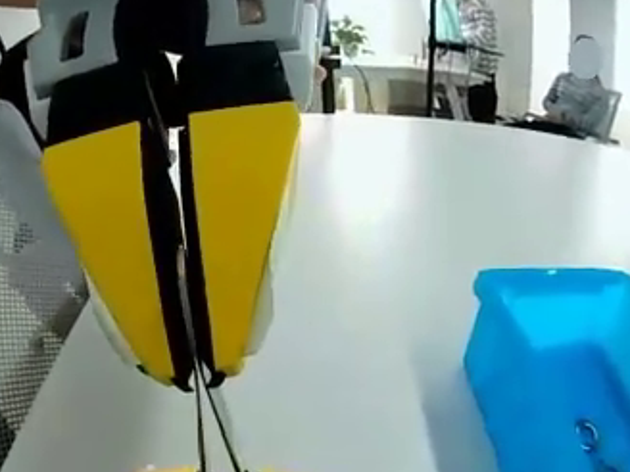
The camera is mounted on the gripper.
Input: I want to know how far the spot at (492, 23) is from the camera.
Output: About 2117 mm.
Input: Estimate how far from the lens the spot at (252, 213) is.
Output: About 64 mm.
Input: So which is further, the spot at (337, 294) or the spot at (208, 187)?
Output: The spot at (337, 294).
